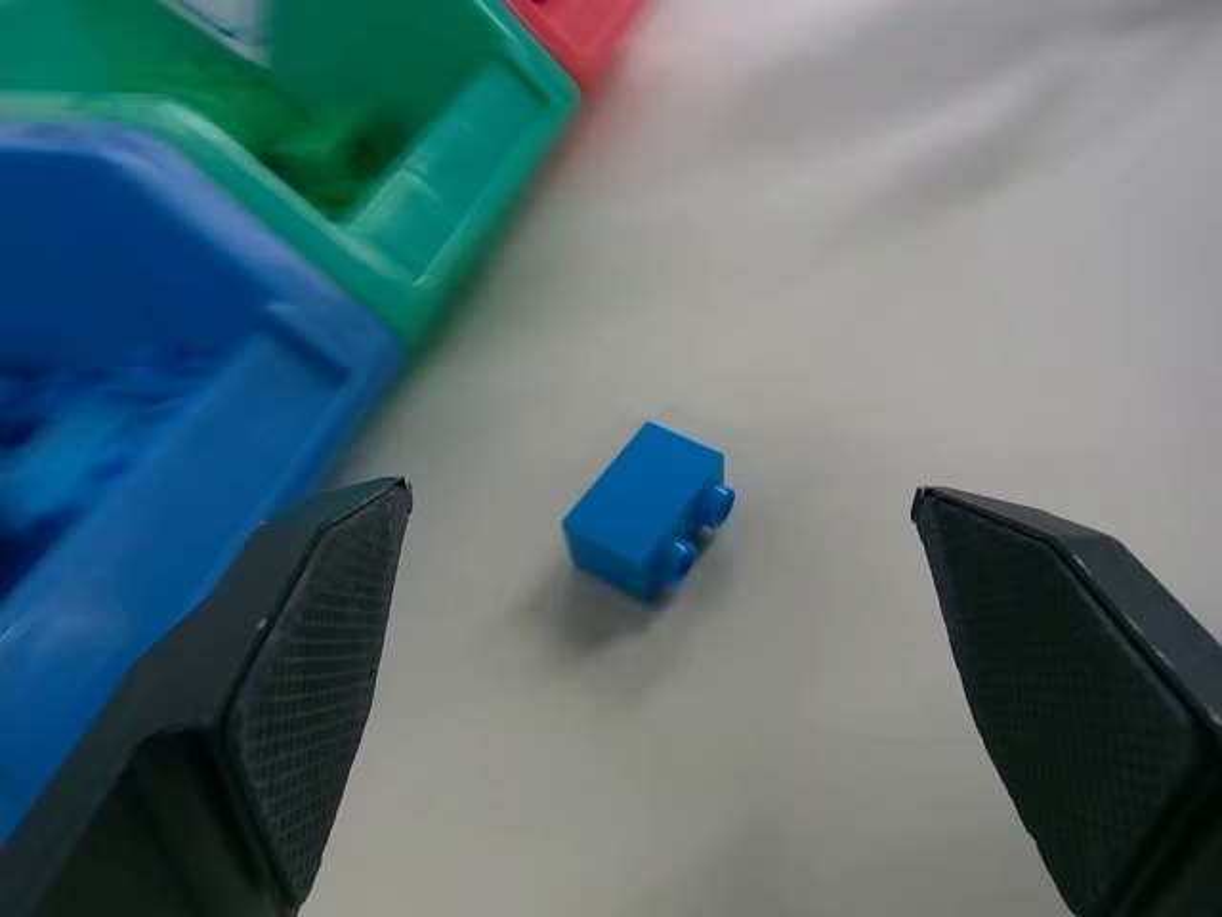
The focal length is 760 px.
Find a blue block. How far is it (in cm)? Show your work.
Pixel: (650, 509)
Edge pixels: (602, 579), (699, 442)
Apparent size = √((699 - 602)² + (579 - 442)²) = 168 px
Physical size ≈ 3.4 cm
Depth = focal length × physical size / apparent size = 760 × 3.4 / 168 = 15.4 cm
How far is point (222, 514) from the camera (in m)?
0.136
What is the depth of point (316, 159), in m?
0.243
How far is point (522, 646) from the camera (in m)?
0.146
